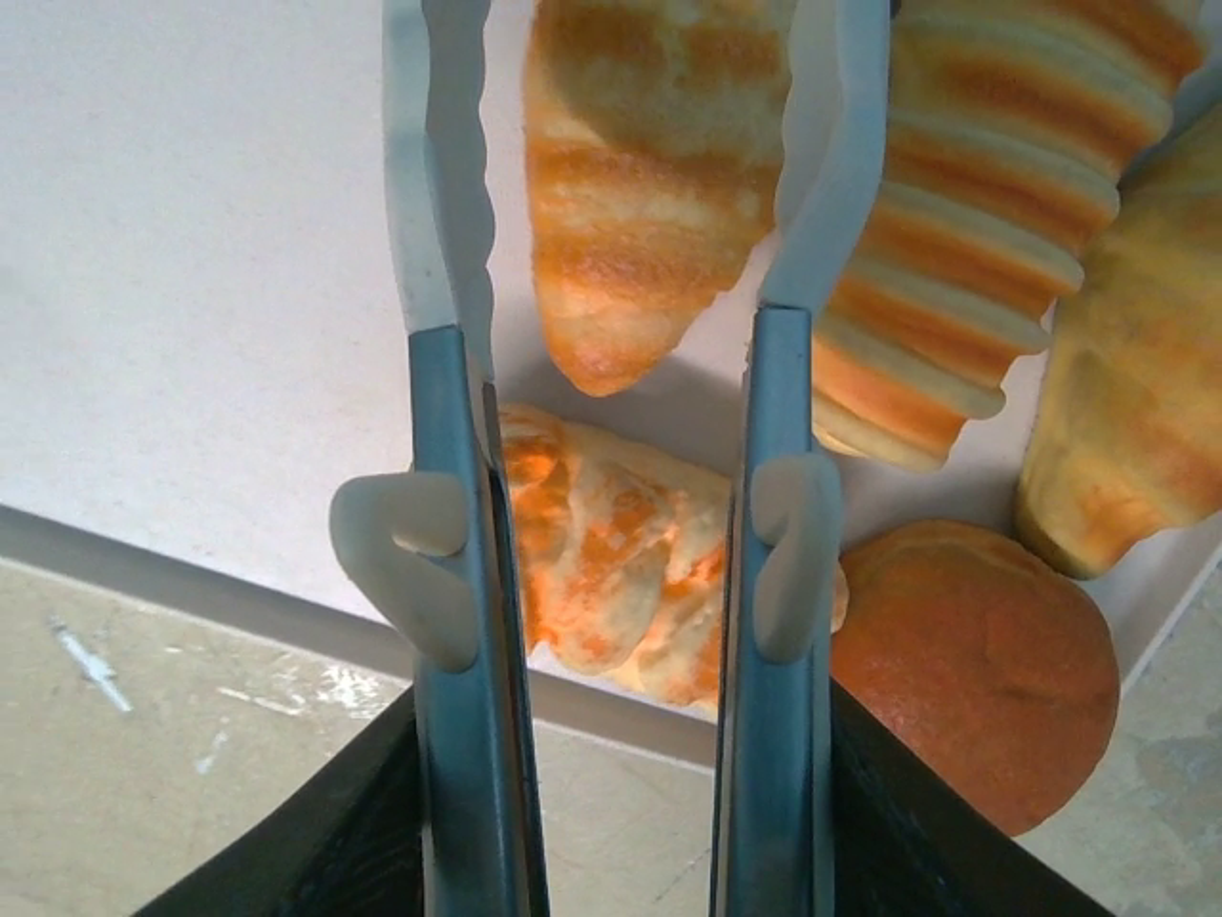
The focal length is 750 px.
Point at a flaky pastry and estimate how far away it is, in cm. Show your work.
Pixel: (611, 554)
Opposite edges: (602, 677), (615, 436)
Apparent size = sqrt((615 - 602)^2 + (677 - 436)^2) = 241 px
Physical size: about 5.9 cm
Depth = focal length * physical size / apparent size = 750 * 5.9 / 241 = 18.4 cm
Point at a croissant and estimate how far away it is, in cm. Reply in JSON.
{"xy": [640, 190], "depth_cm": 15.0}
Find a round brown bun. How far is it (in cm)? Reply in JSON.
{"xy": [974, 660], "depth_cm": 18.6}
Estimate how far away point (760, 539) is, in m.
0.074
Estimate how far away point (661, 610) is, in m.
0.181
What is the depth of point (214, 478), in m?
0.207
